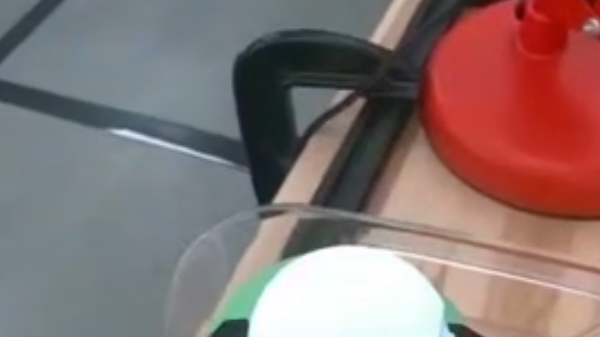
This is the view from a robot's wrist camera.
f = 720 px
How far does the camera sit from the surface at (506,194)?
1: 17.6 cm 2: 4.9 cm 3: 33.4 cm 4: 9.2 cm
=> 3
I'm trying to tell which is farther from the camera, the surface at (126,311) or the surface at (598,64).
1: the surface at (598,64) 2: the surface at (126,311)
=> 2
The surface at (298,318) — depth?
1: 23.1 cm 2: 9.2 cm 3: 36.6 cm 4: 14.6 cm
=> 2
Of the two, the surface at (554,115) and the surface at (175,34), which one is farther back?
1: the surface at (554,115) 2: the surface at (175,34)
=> 2
